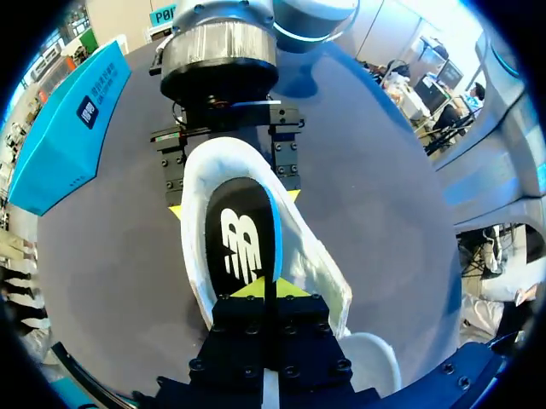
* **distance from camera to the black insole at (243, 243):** 118 mm
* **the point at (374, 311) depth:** 182 mm
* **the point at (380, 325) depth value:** 176 mm
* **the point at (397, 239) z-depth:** 212 mm
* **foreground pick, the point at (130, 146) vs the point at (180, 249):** the point at (180, 249)
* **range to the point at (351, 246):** 204 mm
